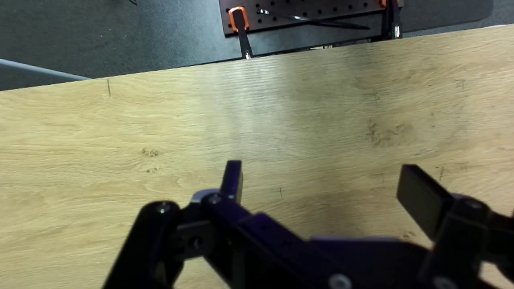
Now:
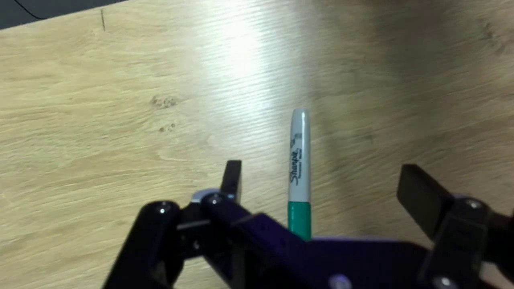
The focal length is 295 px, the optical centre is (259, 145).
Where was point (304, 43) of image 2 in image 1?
[247, 122]
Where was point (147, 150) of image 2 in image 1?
[138, 183]
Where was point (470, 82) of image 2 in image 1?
[351, 162]
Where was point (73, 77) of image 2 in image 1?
[89, 127]
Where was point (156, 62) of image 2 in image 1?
[146, 124]
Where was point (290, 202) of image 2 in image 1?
hidden
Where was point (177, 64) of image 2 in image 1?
[160, 126]
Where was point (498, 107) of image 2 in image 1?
[364, 181]
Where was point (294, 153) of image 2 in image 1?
hidden
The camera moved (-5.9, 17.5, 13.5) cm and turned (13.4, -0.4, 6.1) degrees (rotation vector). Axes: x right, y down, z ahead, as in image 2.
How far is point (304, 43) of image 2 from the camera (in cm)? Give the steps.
Match in image 1: (247, 122)
Lens distortion: small
Corrected for the turn = (247, 122) rotated by (-13.4, 0.4, -6.1) degrees = (250, 193)
Parallax in y = 193 - 43 = 150 px
Pixels from centre = 193 - 145 = 48 px
Depth = (focal length · move down - pixels from centre · move ahead) / parallax = (295 · 17.5 - 48 · 13.5) / 150 = (5162.5 - 648) / 150 = 4514.5 / 150 = 30.1 cm
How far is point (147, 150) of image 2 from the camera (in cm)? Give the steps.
Match in image 1: (138, 183)
Lens distortion: small
Corrected for the turn = (138, 183) rotated by (-13.4, 0.4, -6.1) degrees = (141, 270)
Parallax in y = 270 - 150 = 120 px
Pixels from centre = 270 - 145 = 125 px
Depth = (focal length · move down - pixels from centre · move ahead) / parallax = (295 · 17.5 - 125 · 13.5) / 120 = (5162.5 - 1687.5) / 120 = 3475 / 120 = 29.0 cm
